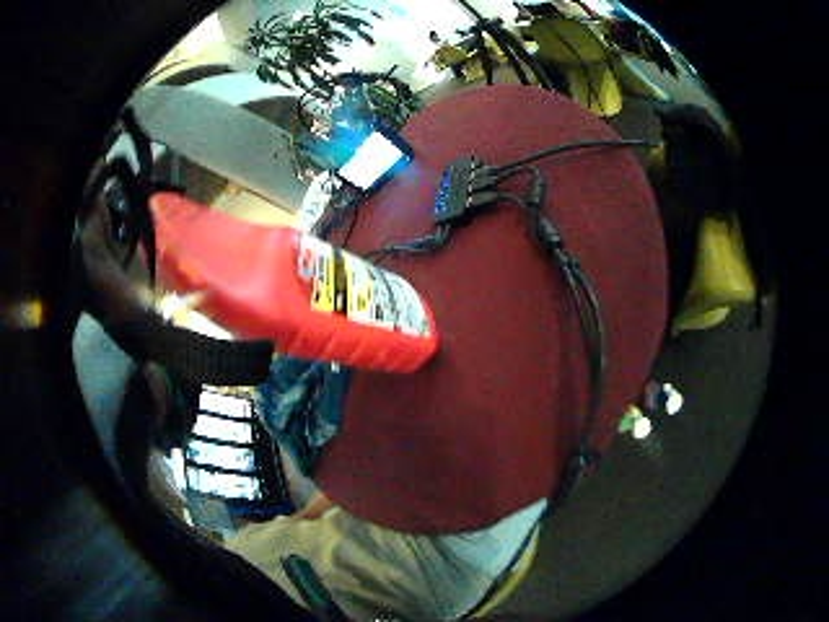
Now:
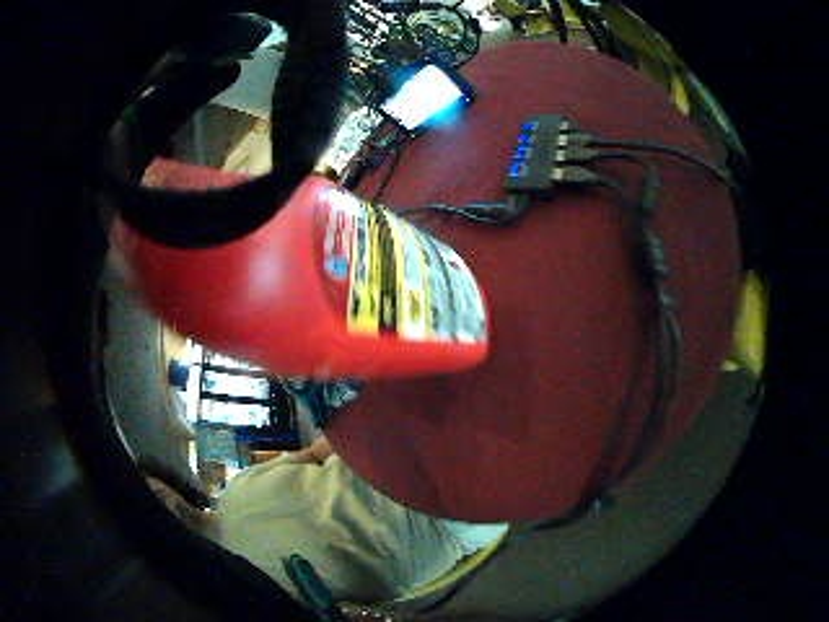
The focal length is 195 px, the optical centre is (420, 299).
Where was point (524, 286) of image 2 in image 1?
[457, 292]
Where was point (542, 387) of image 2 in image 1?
[487, 369]
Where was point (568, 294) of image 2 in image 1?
[490, 287]
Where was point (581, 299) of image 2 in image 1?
[501, 288]
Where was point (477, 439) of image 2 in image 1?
[446, 436]
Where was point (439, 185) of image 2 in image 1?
[388, 231]
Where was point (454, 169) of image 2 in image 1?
[400, 217]
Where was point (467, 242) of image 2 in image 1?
[410, 270]
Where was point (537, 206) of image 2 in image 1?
[459, 230]
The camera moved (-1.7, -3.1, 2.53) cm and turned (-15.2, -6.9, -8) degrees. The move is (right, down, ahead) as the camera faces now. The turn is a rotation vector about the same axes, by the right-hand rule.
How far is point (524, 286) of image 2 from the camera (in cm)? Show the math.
Match in image 1: (457, 292)
Lens distortion: small
Corrected for the turn = (457, 292) rotated by (15.2, 6.9, 8) degrees = (489, 245)
Parallax in y = 245 - 286 = -41 px
Pixels from centre = 245 - 299 = -54 px
Depth = (focal length × move down - pixels from centre × move ahead) / parallax = (195 × (-3.1) - (-54) × 2.53) / (-41) = (-604.5 - (-136.62)) / (-41) = -467.88 / (-41) = 11.4 cm
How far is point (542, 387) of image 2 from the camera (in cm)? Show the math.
Match in image 1: (487, 369)
Lens distortion: too large to triangulate
Estimated depth ≈ 9.4 cm
